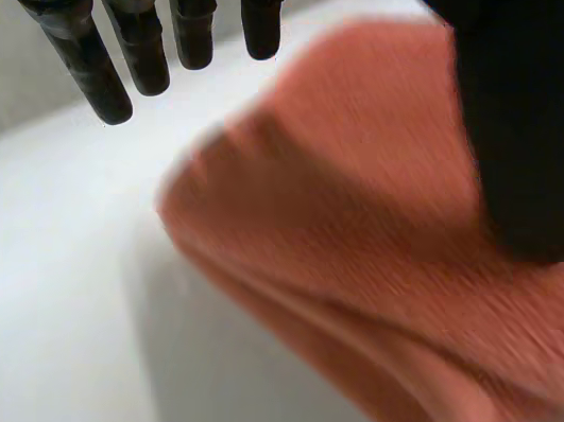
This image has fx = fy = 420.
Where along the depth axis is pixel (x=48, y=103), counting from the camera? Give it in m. Approximately 0.604 m.
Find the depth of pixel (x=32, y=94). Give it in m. That's 0.589 m.
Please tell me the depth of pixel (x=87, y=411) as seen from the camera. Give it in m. 0.298 m from the camera.
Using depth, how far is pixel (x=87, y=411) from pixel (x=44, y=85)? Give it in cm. Approximately 48.3 cm.
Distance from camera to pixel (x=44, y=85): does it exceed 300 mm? yep
